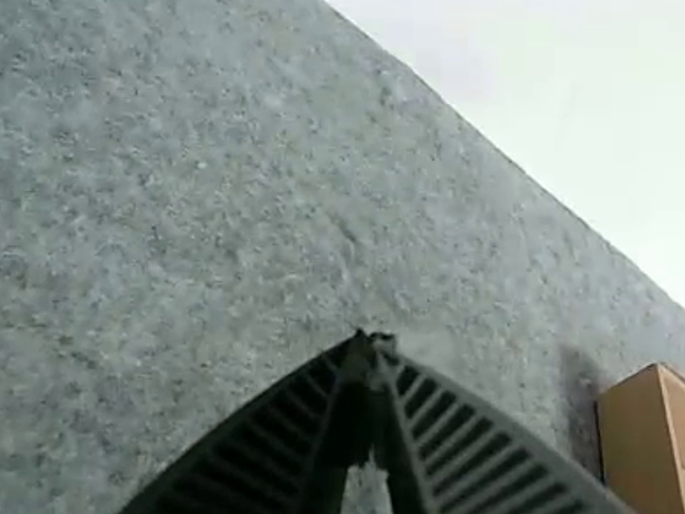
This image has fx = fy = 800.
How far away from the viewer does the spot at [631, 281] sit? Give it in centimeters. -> 54.4 cm
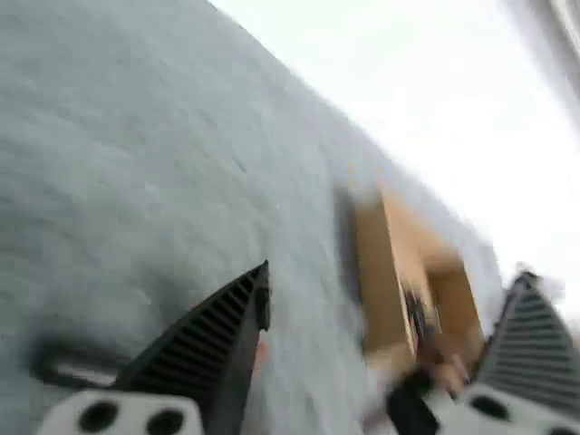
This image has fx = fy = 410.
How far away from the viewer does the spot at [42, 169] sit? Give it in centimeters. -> 19.9 cm
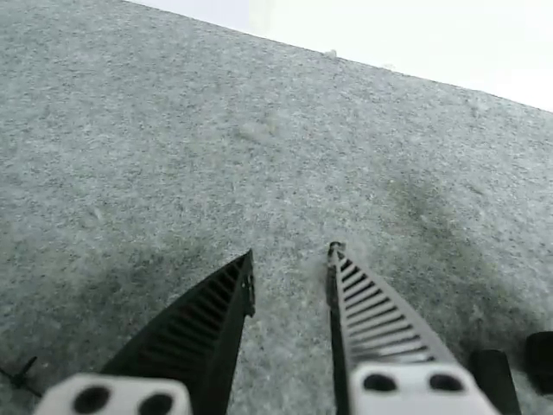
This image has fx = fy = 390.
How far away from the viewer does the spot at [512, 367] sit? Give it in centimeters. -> 21.5 cm
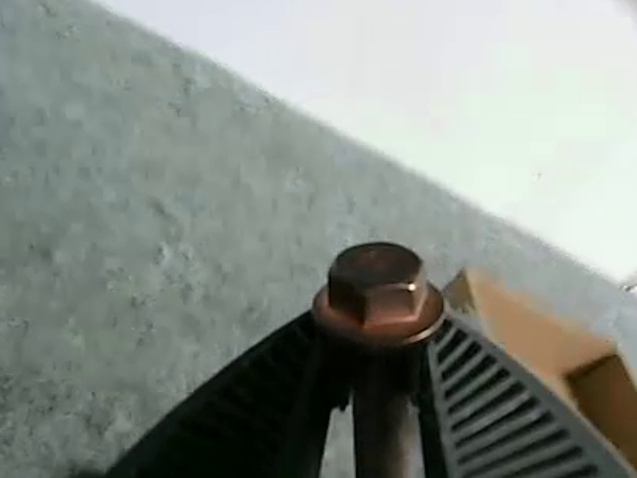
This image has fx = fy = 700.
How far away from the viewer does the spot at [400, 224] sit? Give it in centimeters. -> 49.1 cm
